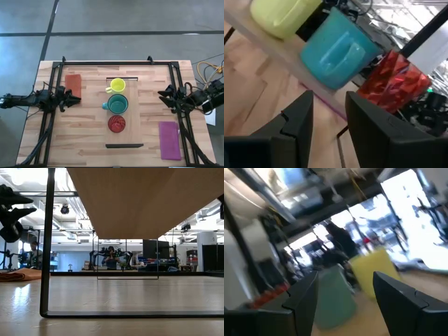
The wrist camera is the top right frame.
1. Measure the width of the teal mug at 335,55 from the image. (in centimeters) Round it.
About 11 centimeters.
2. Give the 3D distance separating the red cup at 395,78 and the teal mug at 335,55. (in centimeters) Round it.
About 11 centimeters, straight-line.
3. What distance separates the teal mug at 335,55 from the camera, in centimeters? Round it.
I'd say 29 centimeters.
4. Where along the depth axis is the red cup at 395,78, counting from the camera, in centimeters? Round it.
About 31 centimeters from the camera.
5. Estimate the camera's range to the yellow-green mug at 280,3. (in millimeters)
Maybe 275 millimeters.
